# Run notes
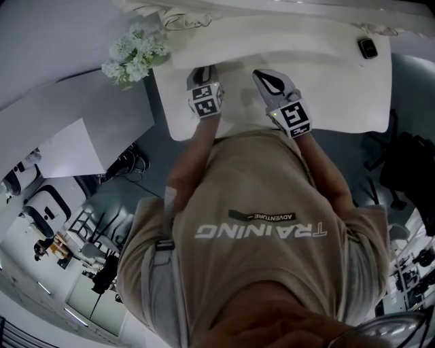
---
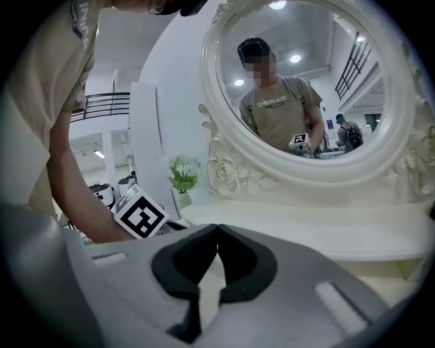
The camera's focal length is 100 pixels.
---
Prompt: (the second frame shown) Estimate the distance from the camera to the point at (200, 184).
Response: 39.3 centimeters

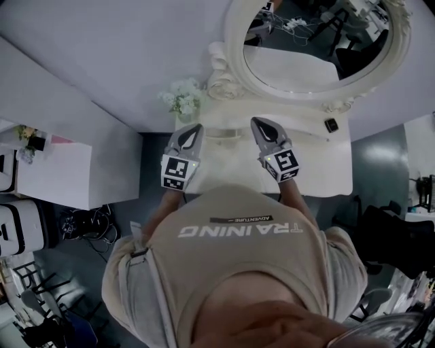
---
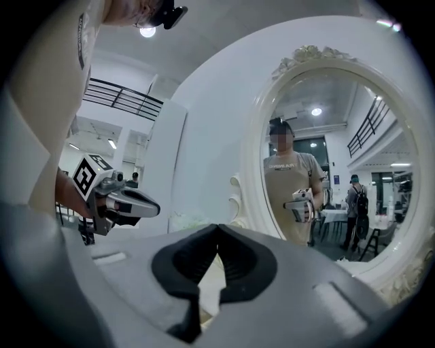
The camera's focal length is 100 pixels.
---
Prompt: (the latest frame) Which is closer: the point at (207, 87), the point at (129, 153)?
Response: The point at (207, 87)

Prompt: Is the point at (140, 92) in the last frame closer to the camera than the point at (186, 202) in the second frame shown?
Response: No

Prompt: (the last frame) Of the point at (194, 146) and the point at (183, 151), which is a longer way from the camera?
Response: The point at (183, 151)

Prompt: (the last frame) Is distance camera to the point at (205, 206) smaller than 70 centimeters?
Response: Yes

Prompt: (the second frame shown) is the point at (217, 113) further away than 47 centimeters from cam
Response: No

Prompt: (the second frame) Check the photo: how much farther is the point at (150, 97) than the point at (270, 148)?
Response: 55.7 centimeters

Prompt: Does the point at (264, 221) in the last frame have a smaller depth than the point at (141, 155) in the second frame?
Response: Yes

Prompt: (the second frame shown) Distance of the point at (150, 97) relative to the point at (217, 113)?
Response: 99.5 centimeters

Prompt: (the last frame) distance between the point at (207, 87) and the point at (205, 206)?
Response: 96.0 centimeters

